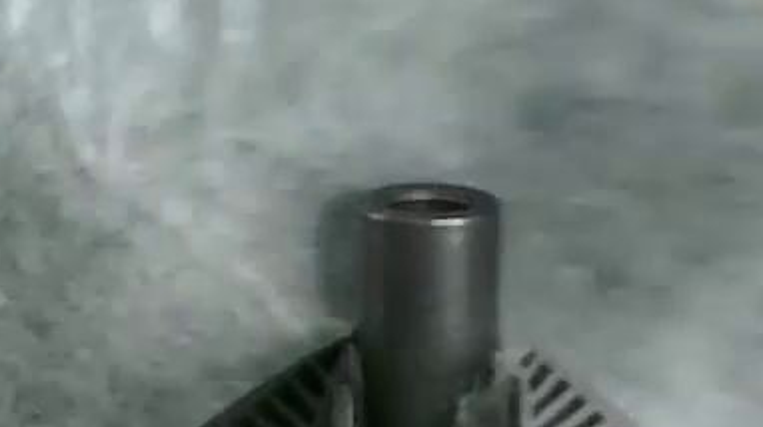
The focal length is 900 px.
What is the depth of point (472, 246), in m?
0.11
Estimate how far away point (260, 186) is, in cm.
12.5
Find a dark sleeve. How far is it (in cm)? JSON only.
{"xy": [426, 270], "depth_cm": 10.9}
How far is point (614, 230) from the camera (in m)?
0.12
